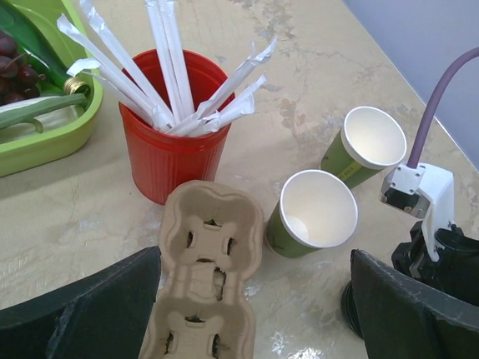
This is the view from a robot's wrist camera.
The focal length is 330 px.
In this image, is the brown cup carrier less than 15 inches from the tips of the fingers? yes
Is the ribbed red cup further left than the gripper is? yes
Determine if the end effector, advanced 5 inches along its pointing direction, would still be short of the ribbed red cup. yes
